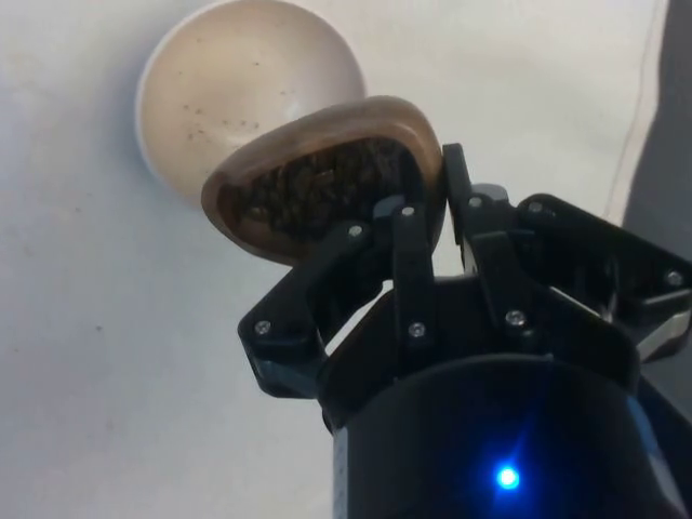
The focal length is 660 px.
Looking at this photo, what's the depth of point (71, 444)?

Estimated at 47.7 cm.

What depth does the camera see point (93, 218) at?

Approximately 39.0 cm.

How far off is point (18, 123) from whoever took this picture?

35.0 cm from the camera.

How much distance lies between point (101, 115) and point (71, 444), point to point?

approx 24.8 cm

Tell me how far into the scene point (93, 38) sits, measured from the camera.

Roughly 33.9 cm from the viewpoint.

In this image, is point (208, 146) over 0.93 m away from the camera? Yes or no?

no

